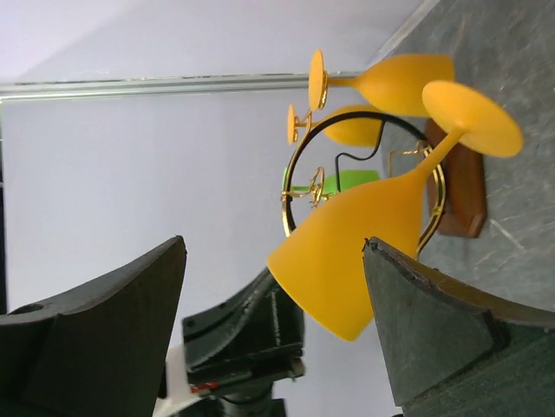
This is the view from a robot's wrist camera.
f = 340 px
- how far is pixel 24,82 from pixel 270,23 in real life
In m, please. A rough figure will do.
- 0.62 m
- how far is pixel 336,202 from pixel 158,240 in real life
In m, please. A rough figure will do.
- 0.70 m
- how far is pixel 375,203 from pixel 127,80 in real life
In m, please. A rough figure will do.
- 0.81 m
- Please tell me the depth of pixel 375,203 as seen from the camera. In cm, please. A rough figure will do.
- 22 cm
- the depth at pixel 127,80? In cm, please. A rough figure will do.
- 83 cm
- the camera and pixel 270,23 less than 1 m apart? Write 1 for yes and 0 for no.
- 1
